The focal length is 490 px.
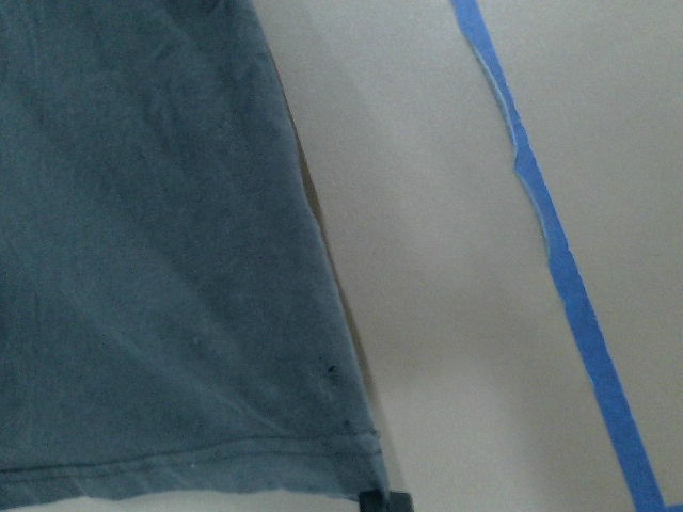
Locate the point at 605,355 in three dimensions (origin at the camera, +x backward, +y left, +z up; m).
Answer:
(-0.186, -0.099, -0.038)

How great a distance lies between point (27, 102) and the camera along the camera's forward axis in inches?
9.92

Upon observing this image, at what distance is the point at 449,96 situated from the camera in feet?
0.692

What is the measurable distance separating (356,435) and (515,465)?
6.4cm

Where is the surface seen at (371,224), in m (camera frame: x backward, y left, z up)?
(-0.216, -0.013, 0.013)

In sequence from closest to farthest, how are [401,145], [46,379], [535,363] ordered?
[535,363] → [401,145] → [46,379]

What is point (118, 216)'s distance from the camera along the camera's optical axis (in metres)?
0.239

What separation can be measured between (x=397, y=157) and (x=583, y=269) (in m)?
0.088

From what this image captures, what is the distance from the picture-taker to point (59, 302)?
9.59 inches

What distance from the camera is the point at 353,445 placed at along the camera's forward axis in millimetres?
186

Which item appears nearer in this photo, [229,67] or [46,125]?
[229,67]

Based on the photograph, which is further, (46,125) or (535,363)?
(46,125)

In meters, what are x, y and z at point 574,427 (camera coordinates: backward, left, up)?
(-0.187, -0.088, -0.066)

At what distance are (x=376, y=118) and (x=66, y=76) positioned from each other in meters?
0.160

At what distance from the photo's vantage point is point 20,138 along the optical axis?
25.2cm

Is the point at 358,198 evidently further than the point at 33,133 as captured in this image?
No

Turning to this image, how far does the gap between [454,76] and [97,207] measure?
17.8 centimetres

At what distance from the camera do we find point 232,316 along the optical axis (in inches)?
8.54

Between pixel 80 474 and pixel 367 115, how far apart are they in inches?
8.56

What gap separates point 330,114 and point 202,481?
0.576 ft

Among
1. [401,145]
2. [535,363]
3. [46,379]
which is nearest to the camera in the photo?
[535,363]

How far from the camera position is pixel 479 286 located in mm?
201

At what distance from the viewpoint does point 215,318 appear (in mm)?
220
